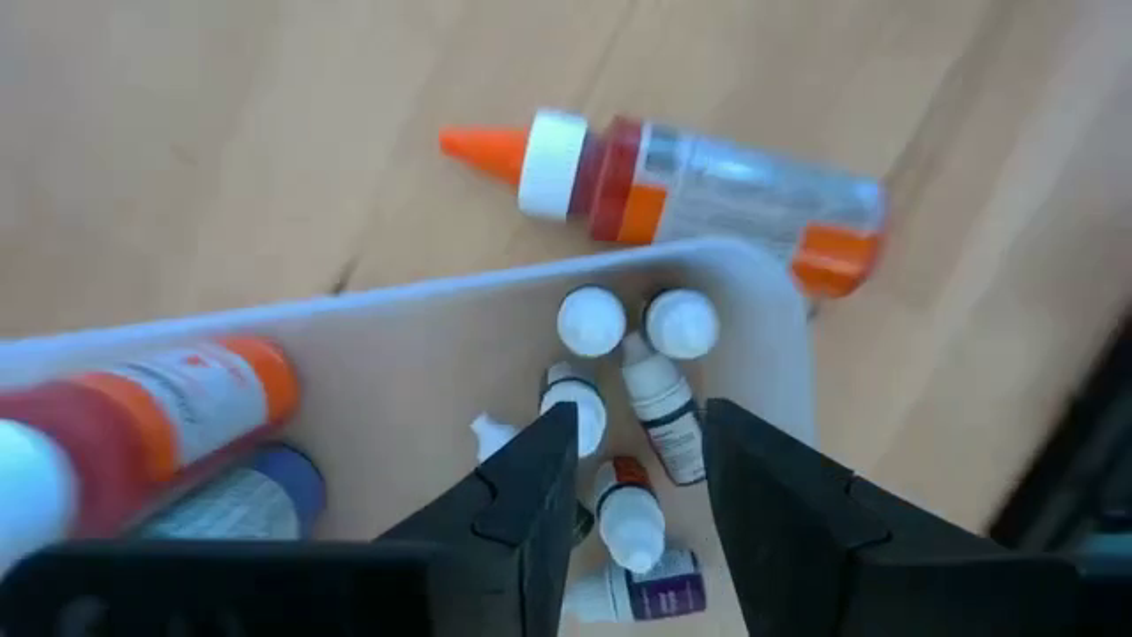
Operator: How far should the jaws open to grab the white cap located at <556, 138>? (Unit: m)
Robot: 0.014
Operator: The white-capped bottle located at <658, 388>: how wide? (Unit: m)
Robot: 0.017
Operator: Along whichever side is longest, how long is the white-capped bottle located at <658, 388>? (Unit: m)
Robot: 0.047
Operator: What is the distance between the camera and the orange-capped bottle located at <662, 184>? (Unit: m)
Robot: 0.146
